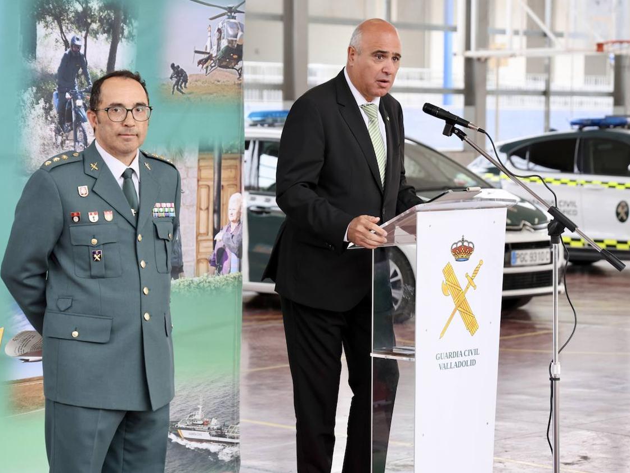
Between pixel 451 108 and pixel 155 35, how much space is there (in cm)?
2705

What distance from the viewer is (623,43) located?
2781 cm

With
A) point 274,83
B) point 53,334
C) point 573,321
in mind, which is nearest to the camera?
point 53,334

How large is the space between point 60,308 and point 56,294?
5 centimetres

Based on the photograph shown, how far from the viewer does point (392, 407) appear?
561cm

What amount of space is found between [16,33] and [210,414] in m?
1.79

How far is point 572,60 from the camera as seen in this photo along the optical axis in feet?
116

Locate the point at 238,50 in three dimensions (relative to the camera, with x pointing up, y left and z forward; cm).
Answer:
(72, 30, 671)

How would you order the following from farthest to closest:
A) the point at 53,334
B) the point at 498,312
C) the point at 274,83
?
the point at 274,83 > the point at 498,312 > the point at 53,334

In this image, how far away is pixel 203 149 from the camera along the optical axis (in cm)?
661

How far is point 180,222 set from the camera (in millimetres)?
6521

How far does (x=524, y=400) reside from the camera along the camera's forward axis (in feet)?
32.1

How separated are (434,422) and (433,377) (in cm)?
15

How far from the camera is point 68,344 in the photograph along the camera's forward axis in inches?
171

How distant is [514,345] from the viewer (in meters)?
12.5

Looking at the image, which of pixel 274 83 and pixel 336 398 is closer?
pixel 336 398

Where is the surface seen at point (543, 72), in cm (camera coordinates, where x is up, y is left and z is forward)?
(330, -461, 3479)

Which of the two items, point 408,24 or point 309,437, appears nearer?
point 309,437

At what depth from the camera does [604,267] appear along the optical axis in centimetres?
2030

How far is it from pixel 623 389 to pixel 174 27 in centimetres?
478

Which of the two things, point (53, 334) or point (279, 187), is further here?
point (279, 187)

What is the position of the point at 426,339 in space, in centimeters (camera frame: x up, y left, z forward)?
(-30, -33, 507)

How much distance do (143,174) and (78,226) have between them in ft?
1.03
